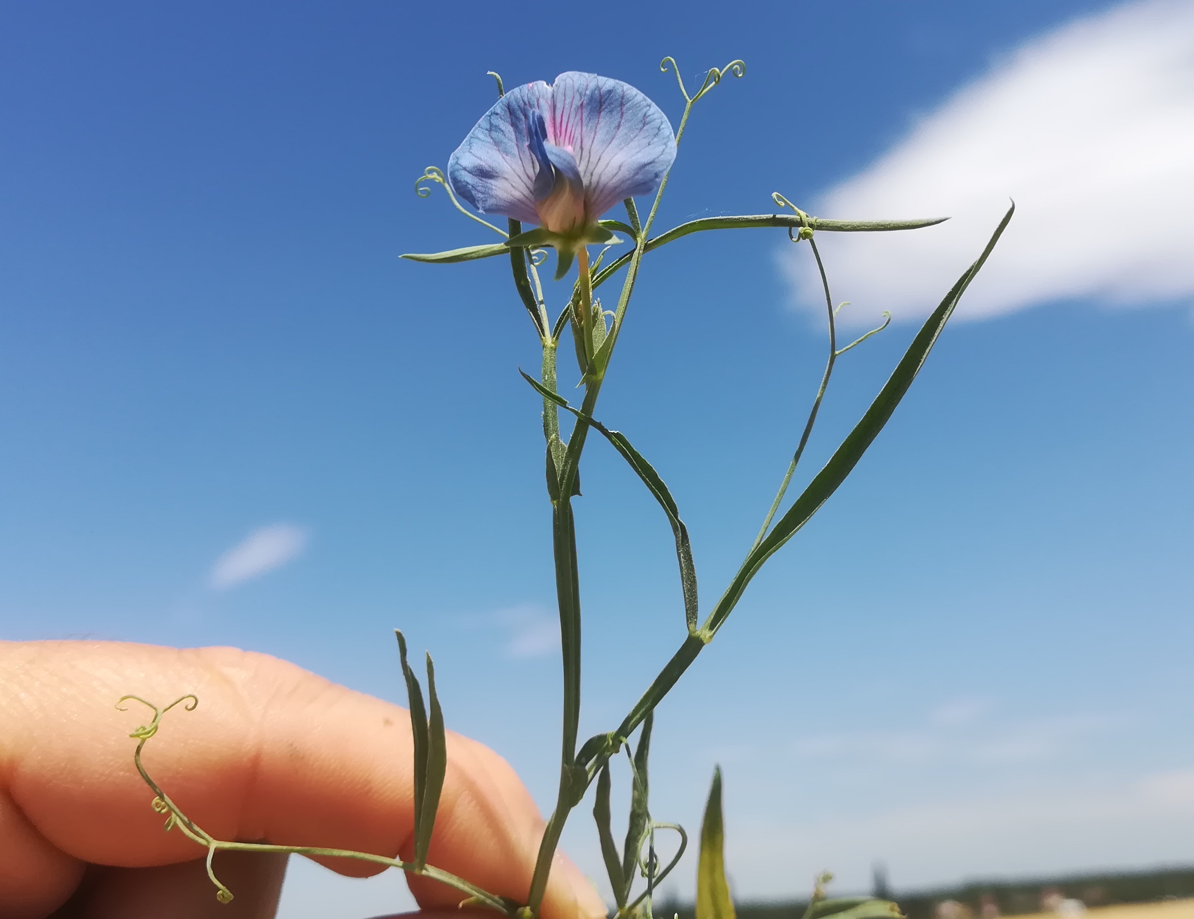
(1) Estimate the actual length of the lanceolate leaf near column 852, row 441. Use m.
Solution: about 0.042 m
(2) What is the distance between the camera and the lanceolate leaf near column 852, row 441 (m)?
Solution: about 0.097 m
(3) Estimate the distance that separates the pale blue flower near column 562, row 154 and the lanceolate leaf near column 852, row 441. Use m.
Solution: about 0.032 m
